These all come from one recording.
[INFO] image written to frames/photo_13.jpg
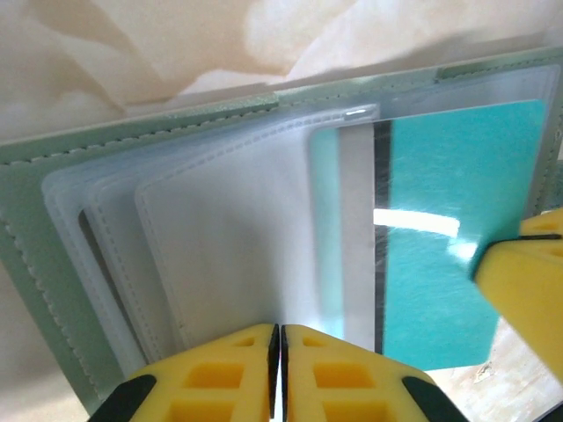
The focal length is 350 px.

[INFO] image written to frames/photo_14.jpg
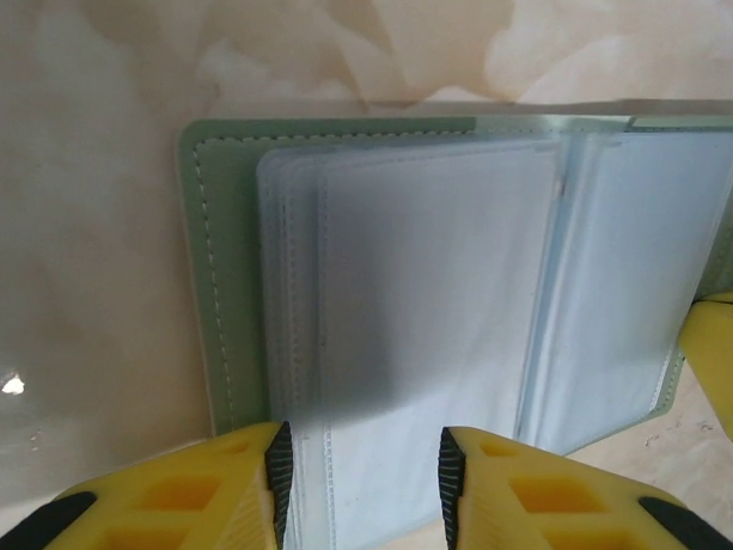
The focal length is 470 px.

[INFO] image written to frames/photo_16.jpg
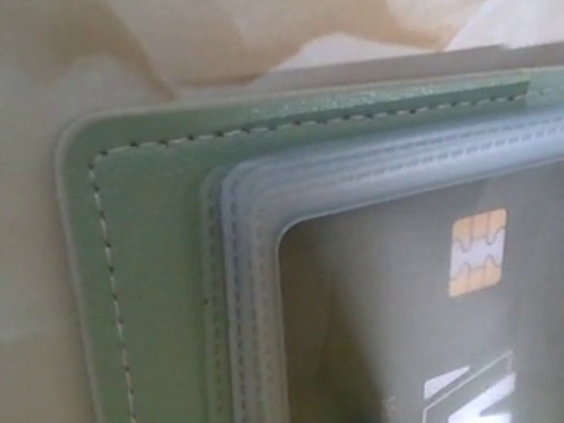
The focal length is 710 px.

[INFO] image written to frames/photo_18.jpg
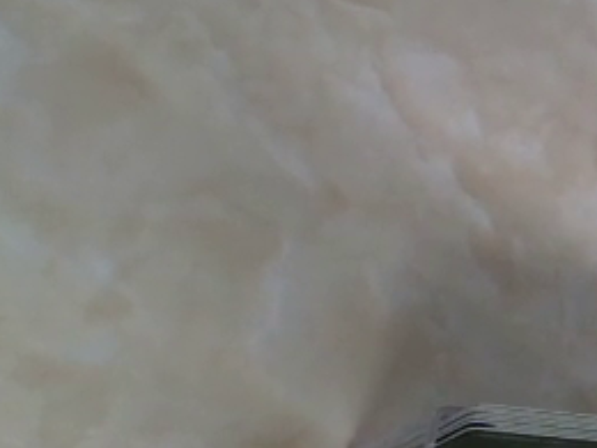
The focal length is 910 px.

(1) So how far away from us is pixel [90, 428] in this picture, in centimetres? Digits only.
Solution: 28.6
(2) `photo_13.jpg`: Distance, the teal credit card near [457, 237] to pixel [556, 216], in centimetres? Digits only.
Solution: 3.3
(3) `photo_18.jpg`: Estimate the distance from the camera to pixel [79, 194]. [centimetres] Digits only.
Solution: 28.9
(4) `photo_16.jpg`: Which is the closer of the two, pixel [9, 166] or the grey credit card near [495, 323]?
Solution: pixel [9, 166]
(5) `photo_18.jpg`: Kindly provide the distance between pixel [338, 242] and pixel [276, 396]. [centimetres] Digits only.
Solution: 5.4
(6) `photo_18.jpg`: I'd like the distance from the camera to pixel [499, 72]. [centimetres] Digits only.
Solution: 32.4
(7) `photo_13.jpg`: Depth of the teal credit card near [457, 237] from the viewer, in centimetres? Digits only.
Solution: 9.2
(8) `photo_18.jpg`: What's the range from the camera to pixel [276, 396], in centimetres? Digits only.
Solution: 29.9
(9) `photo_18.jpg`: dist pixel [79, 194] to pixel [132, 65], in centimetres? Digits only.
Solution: 4.3
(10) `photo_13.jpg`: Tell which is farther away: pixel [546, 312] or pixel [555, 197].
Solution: pixel [555, 197]
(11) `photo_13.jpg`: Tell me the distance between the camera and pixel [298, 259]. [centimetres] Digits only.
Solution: 9.1
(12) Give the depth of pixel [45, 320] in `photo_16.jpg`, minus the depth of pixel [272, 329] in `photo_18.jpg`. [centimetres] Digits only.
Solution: -22.3
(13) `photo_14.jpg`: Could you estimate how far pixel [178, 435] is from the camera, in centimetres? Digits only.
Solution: 9.5
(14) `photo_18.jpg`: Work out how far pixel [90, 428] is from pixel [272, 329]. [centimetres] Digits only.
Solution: 6.2
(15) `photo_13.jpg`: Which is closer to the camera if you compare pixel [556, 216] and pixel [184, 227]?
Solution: pixel [184, 227]
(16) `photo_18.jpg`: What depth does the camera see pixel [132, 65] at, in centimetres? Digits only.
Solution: 29.4
